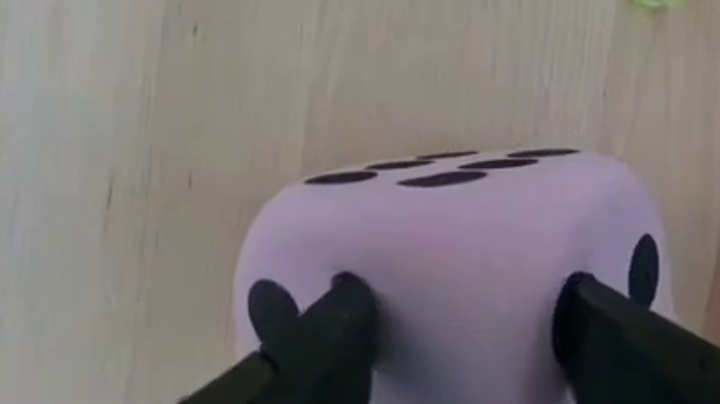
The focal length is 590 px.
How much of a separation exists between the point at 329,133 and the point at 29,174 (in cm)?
9.1

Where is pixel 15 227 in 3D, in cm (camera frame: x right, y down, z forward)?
(-10.4, 0.8, 19.0)

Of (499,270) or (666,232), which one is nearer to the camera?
(499,270)

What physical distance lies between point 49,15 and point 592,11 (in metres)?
0.164

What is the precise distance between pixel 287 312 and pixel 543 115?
109 mm

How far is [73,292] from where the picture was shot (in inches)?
7.54

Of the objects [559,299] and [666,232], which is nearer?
[559,299]

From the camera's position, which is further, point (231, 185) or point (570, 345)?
point (231, 185)

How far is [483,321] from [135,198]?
0.132 metres

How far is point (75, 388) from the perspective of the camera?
0.195 metres

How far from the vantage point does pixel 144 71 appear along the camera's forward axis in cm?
18.3

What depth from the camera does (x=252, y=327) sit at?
0.408 ft

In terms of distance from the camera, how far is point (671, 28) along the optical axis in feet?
0.578

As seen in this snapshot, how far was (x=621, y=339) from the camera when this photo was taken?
0.254 feet

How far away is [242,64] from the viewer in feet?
0.598

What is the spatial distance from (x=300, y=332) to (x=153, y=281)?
0.123 meters

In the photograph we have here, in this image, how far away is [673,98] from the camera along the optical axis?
179mm

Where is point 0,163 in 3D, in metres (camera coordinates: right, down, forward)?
(-0.107, -0.011, 0.188)

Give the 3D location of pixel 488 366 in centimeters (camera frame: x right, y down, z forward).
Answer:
(2.1, 2.6, 9.2)

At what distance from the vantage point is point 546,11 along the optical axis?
0.177 meters
